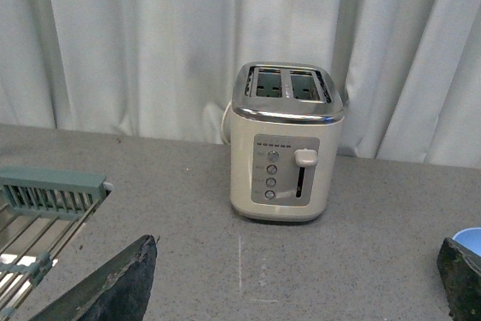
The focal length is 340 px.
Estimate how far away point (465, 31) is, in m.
0.559
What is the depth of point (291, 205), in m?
0.491
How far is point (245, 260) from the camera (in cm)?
45.9
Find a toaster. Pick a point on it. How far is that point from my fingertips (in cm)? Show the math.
Where the fingertips would meet: at (296, 247), depth ≈ 10.2 cm
Toaster: at (286, 105), depth ≈ 43.4 cm
Ahead = object depth − fingertip depth = 43.4 − 10.2 = 33.2 cm
Right of the fingertips ≈ 2.0 cm
Down from the fingertips ≈ -12.0 cm
Distance = √(ahead² + right² + down²) = √(33.2² + 2.0² + (-12.0)²) = 35.4 cm
